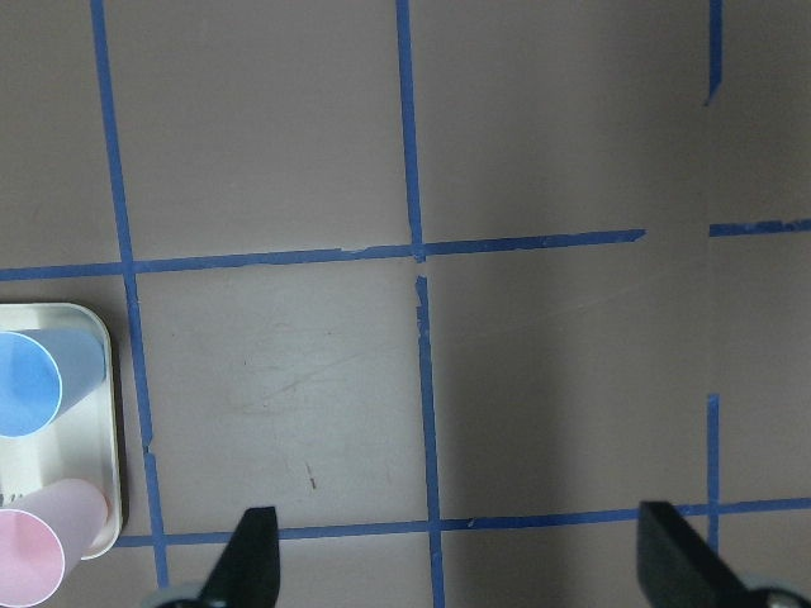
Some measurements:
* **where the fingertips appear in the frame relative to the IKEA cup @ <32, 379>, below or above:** Below
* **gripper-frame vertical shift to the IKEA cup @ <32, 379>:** 0.036 metres down
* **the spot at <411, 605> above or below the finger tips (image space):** Below
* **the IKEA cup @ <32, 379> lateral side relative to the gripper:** Left
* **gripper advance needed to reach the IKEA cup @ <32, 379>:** 0.303 metres
